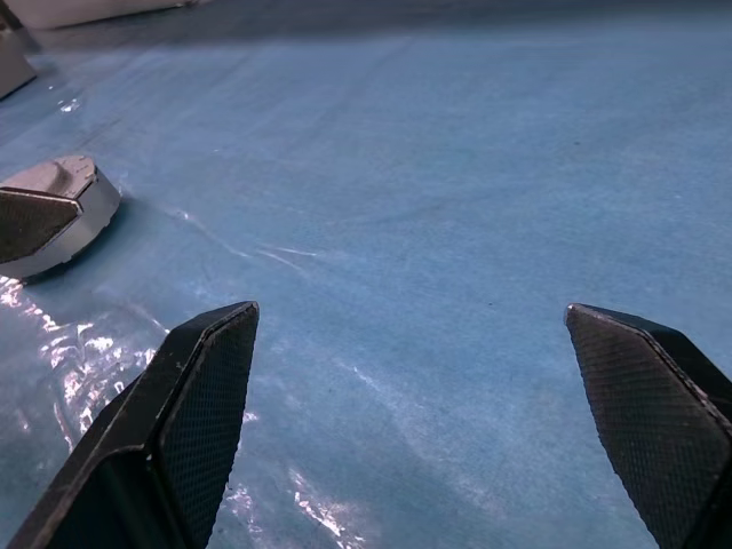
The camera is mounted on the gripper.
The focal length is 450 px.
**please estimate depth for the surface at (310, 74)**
~0.39 meters.

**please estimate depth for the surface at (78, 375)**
~0.22 meters.

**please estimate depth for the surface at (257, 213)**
~0.27 meters.

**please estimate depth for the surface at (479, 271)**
~0.19 meters.

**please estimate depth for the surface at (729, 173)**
~0.18 meters.

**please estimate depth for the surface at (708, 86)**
~0.23 meters.

